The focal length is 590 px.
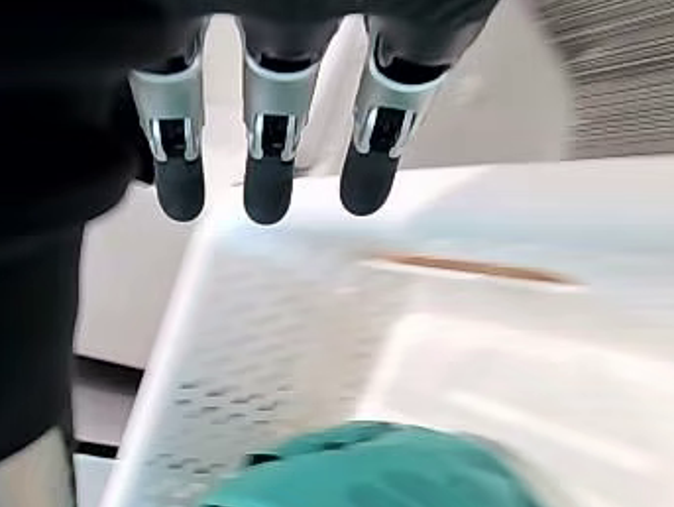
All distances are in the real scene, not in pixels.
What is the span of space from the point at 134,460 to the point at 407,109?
0.228 meters

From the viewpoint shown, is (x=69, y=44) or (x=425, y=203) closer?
(x=69, y=44)

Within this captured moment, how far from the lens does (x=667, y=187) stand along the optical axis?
0.173m

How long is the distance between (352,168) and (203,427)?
190 millimetres

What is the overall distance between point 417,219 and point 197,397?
15.0 cm

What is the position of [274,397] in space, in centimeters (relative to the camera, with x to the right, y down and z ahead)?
(-3.4, 7.9, 32.1)

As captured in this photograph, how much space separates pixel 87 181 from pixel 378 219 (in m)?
0.193

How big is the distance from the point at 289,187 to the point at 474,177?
0.065 meters

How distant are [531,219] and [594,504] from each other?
0.113 m

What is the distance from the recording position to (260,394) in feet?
1.041

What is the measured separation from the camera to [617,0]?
1065 mm

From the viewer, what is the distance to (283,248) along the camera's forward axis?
0.316 metres

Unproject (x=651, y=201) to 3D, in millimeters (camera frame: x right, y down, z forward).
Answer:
(80, -12, 176)

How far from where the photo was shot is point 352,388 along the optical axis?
1.127 feet

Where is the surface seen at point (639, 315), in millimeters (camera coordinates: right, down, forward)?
(105, 24, 232)

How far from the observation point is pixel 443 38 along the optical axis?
0.106m

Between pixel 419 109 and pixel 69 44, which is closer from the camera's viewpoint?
pixel 69 44

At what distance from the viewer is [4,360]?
0.061m

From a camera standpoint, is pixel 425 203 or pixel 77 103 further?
pixel 425 203

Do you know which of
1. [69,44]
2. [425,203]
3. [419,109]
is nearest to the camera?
[69,44]

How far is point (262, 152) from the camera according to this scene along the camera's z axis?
0.167 metres

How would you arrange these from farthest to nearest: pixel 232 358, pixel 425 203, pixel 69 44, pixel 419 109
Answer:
pixel 232 358
pixel 425 203
pixel 419 109
pixel 69 44

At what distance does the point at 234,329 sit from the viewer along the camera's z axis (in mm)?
310
